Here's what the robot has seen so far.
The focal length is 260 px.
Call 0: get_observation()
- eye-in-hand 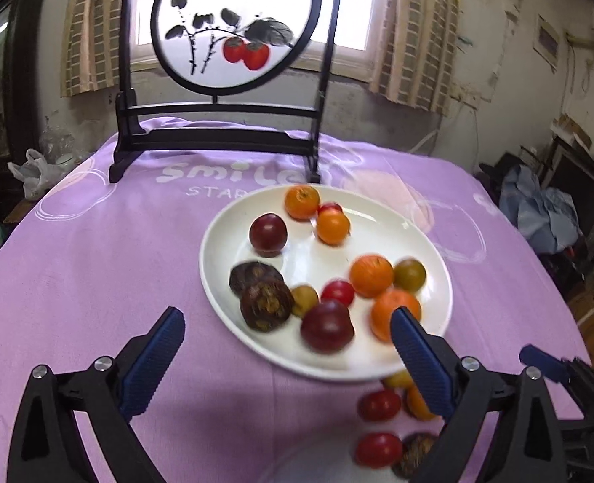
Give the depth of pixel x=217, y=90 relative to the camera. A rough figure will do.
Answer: 14 inches
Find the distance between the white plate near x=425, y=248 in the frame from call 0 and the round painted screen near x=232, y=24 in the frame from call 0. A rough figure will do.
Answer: 16 inches
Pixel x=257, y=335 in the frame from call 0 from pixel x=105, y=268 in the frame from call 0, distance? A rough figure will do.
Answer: 7 inches
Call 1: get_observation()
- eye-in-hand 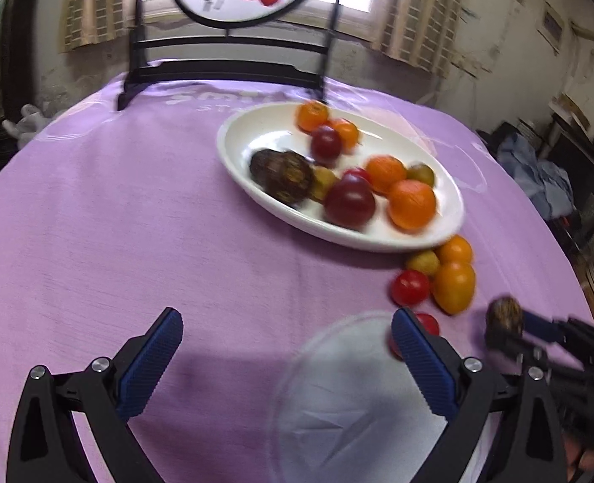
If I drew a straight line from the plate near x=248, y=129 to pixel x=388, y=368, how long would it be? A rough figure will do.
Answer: 10 inches
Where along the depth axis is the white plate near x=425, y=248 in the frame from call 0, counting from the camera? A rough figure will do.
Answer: 11 inches
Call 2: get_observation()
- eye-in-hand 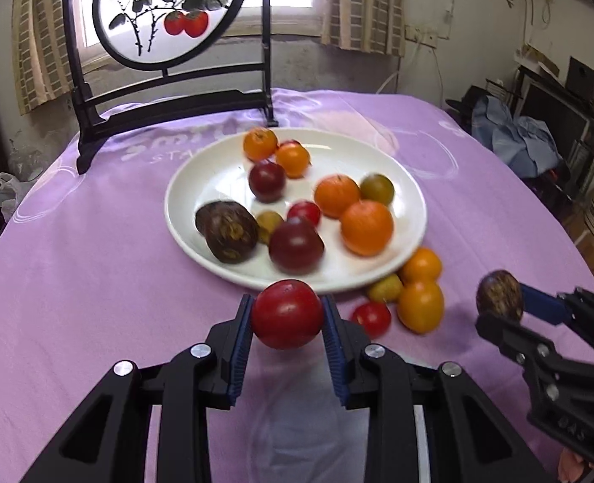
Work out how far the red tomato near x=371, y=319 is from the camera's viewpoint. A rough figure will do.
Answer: 6 inches
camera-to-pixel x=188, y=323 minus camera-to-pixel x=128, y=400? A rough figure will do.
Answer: 5 inches
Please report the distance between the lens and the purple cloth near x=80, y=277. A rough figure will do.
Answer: 7 inches
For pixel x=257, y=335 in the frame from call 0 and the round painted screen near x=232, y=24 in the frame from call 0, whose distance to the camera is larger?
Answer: The round painted screen near x=232, y=24 in the frame from call 0
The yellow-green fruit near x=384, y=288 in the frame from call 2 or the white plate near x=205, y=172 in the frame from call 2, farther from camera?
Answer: The white plate
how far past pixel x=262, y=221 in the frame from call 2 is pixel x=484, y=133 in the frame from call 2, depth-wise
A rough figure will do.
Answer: 23 inches
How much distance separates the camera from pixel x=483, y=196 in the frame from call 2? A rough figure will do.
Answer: 12 inches
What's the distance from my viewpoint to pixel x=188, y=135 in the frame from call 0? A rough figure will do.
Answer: 16 inches
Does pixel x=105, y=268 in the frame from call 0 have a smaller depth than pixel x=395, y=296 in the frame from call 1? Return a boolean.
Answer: False
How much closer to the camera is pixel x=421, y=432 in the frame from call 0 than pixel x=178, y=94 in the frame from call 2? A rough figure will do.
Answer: 28 inches
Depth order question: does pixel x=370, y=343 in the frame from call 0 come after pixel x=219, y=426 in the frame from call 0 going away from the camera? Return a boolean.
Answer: True
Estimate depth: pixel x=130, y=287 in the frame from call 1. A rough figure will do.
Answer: 6 inches
